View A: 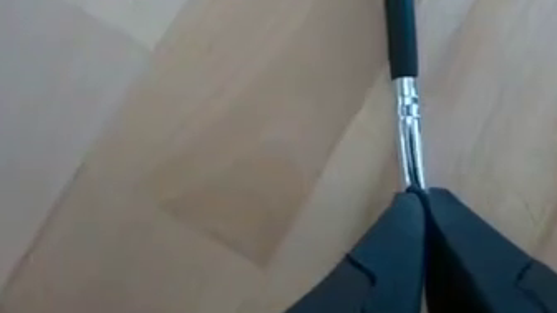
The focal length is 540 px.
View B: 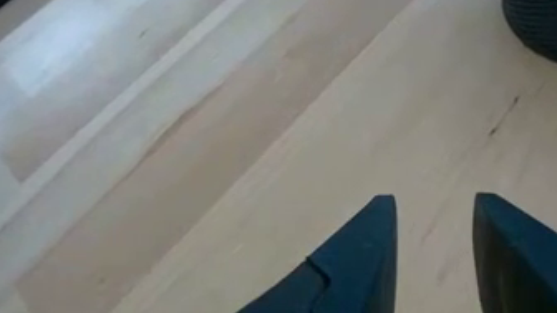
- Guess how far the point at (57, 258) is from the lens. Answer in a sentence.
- Its depth is about 24.7 cm.
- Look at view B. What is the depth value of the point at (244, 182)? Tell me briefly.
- Close to 23.1 cm.
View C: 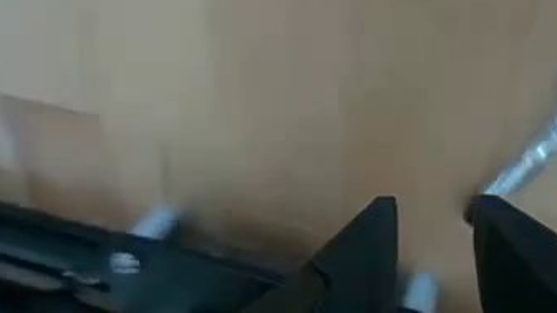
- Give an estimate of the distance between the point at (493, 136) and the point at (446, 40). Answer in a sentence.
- It comes to 3.2 cm.
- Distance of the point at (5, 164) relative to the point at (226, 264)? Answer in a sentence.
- It comes to 11.1 cm.
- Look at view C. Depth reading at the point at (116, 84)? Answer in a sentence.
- That's 19.7 cm.
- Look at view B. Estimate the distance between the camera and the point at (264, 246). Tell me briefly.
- Approximately 21.1 cm.
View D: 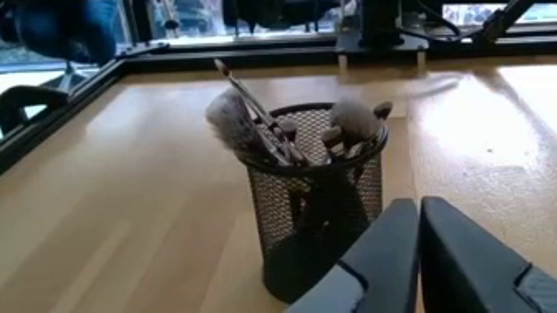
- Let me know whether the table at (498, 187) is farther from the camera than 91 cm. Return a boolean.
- false
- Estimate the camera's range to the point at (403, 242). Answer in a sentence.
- I'd estimate 7.9 cm.
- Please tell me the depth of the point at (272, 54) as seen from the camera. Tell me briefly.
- Around 76.1 cm.
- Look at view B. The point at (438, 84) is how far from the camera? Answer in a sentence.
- The depth is 22.0 cm.
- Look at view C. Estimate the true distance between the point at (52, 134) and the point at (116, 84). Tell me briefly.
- Best guess: 4.4 cm.
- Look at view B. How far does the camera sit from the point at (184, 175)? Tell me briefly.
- Depth: 24.5 cm.
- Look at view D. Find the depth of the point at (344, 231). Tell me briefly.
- 30.9 cm.
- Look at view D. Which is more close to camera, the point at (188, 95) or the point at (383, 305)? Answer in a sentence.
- The point at (383, 305) is closest.
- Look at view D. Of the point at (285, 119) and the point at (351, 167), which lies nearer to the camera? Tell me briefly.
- The point at (351, 167), it seems.
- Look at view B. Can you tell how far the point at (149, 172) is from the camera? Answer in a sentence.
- The depth is 25.3 cm.
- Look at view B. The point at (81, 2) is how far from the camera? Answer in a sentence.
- The depth is 34.8 cm.
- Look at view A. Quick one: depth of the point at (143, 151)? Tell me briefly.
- 11.2 cm or so.
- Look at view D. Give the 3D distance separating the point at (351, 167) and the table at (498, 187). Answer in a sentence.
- They're about 19.0 cm apart.
